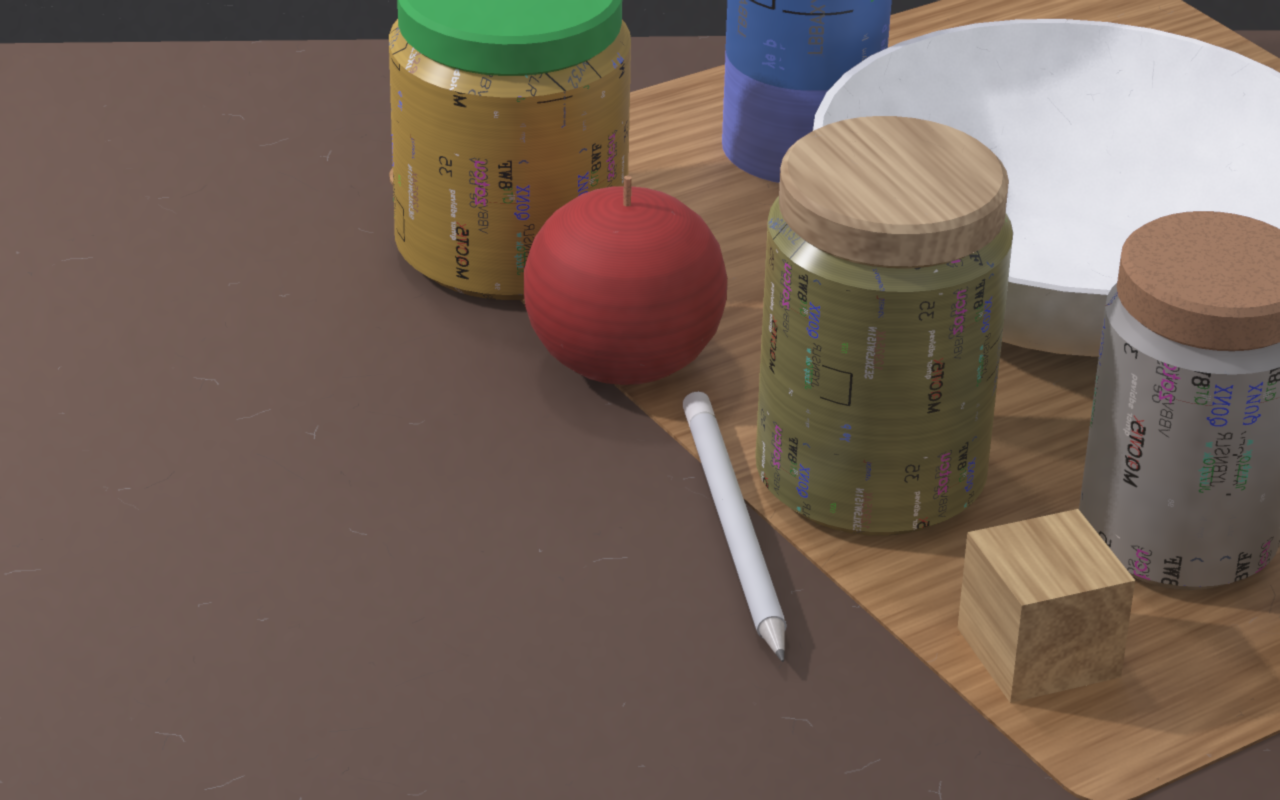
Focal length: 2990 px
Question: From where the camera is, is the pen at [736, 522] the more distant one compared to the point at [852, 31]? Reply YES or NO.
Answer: NO.

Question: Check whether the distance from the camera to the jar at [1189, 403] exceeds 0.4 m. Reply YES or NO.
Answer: YES.

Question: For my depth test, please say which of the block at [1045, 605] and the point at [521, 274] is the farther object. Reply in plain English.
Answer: That would be the point at [521, 274].

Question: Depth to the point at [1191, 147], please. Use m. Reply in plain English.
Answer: About 1.094 m from the camera.

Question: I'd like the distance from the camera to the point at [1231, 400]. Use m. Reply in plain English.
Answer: I'd say 0.870 m.

